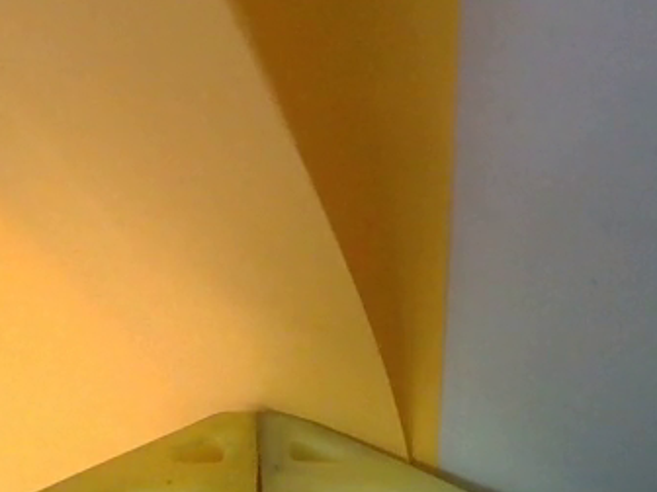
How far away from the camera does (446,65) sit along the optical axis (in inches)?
2.45

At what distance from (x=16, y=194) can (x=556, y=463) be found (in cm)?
8.0

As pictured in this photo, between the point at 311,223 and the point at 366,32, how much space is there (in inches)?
0.81

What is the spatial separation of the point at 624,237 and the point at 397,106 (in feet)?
0.068

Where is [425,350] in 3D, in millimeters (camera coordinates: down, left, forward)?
(10, -9, 75)

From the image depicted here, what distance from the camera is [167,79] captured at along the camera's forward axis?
0.080m

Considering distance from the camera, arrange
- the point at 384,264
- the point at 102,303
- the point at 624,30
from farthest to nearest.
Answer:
the point at 102,303 → the point at 384,264 → the point at 624,30

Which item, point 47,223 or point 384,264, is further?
point 47,223

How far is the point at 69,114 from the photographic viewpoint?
0.306 ft

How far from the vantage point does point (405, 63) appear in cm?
6.4

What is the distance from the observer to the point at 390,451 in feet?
0.271

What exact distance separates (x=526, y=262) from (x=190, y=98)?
3.8 cm

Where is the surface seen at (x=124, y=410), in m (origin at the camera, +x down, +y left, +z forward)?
(0.024, 0.030, 0.113)

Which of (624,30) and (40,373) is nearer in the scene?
(624,30)

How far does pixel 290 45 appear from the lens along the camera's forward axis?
7.0 centimetres

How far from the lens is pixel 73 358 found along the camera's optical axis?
0.116 metres

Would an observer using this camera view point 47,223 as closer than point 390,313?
No

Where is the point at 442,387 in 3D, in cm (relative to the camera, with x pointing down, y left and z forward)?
(1.3, -1.1, 7.6)

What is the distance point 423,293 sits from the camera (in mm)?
73

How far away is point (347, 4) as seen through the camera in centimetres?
6.5

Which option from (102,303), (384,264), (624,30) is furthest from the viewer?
(102,303)

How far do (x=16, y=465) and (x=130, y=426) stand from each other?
1.71 inches

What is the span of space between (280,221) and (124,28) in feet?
0.090
